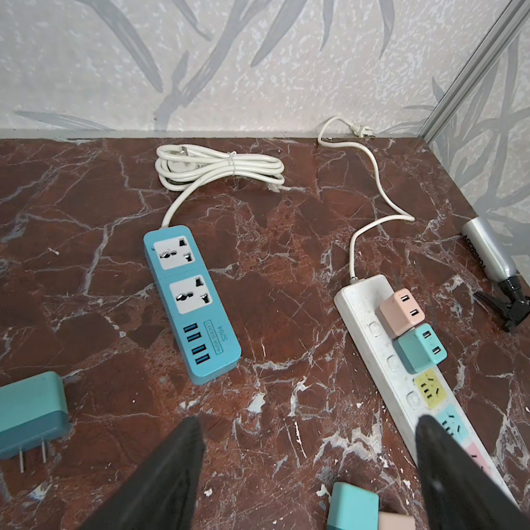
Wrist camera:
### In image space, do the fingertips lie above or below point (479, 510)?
The fingertips appear above point (479, 510) in the image.

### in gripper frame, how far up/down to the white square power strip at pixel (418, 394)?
Move the gripper 19.3 cm down.

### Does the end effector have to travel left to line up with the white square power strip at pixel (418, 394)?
No.

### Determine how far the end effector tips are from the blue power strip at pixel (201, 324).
22.9 cm away.

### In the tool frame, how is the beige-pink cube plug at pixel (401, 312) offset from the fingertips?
It's 10.8 cm to the right, 11.1 cm down and 21.9 cm forward in the gripper's frame.

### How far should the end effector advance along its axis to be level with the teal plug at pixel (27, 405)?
About 9.8 cm, forward only.

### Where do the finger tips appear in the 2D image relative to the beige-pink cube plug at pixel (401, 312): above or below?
The finger tips appear below the beige-pink cube plug at pixel (401, 312) in the 2D image.

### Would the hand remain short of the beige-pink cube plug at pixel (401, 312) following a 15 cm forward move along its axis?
Yes.

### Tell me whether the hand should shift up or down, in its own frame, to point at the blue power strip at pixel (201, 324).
In the gripper's frame, pointing straight at the blue power strip at pixel (201, 324) requires the gripper to move down.

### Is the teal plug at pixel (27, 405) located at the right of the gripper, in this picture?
No.

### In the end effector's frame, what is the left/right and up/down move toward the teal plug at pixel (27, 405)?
In the gripper's own frame, pointing the fingers straight at the teal plug at pixel (27, 405) calls for a shift of 21.4 cm to the left and 10.4 cm down.

